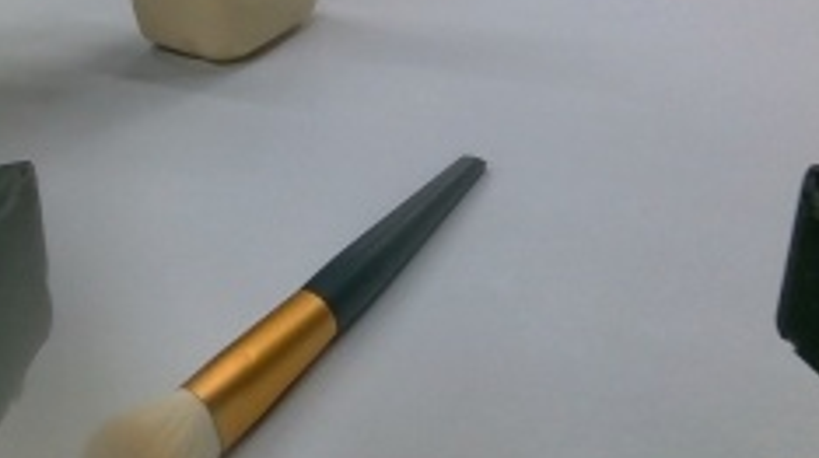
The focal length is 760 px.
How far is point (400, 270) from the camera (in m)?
0.244
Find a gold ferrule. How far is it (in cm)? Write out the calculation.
Location: (264, 361)
Edge pixels: (211, 411), (330, 312)
Size in pixels = sqrt((330 - 211)**2 + (411 - 312)**2) = 155 px
Real size ~ 4.3 cm
Distance = focal length * real size / size in pixels = 760 * 4.3 / 155 = 21.1 cm
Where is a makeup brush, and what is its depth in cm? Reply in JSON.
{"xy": [155, 449], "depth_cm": 17.0}
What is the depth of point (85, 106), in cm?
37.1
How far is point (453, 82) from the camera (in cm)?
34.5
